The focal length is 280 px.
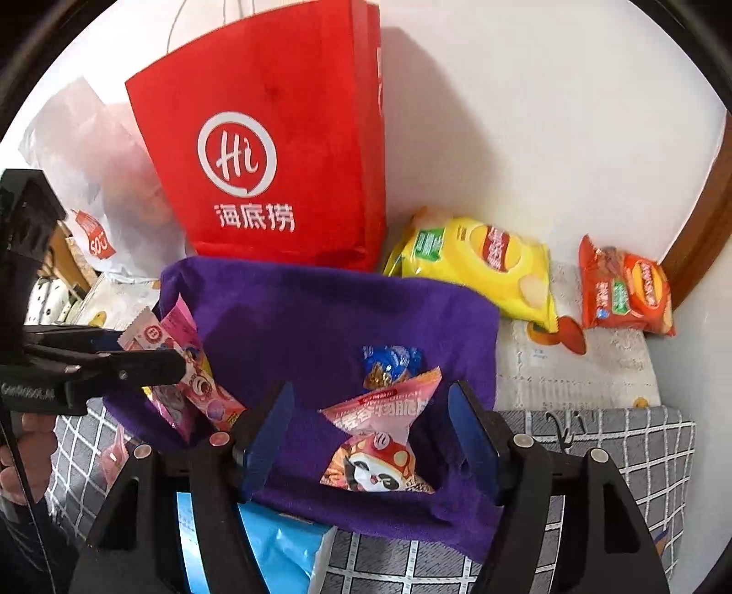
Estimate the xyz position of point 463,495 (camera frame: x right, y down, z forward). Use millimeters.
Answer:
(57, 116, 144)

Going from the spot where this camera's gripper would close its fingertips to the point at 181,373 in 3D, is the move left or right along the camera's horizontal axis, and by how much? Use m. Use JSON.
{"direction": "left", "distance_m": 0.105}

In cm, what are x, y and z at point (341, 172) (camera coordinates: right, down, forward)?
(-2.3, -10.3, 18.9)

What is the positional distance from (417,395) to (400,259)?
0.146 metres

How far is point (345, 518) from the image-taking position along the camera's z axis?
13.8cm

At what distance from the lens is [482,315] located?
0.228m

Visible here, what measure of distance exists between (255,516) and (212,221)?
0.274 m

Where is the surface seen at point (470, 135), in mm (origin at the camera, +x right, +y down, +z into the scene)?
(101, -182, 239)

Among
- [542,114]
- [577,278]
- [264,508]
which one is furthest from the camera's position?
[577,278]

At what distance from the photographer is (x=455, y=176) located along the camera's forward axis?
281mm

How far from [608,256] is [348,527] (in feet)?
1.303

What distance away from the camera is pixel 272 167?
0.195m

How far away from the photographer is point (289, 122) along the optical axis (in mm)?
161

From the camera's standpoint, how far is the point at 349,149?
6.80 inches

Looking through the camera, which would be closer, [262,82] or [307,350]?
[262,82]

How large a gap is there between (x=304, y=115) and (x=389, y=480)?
0.241 m

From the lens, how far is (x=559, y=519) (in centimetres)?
14.3

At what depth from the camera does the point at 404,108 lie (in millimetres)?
228

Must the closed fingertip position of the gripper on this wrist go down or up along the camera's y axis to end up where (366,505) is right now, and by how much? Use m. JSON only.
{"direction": "down", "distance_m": 0.095}

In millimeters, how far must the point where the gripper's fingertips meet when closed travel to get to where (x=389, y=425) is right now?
38

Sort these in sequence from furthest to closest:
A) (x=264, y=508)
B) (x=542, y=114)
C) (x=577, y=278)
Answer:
(x=577, y=278), (x=542, y=114), (x=264, y=508)

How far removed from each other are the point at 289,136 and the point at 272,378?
198 millimetres

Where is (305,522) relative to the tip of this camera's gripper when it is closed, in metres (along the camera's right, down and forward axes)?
(-0.041, 0.088, 0.001)

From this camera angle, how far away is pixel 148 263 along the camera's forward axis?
286mm

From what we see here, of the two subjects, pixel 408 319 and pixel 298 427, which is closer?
pixel 298 427

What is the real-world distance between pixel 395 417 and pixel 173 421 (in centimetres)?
17.0

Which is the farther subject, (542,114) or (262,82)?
(542,114)
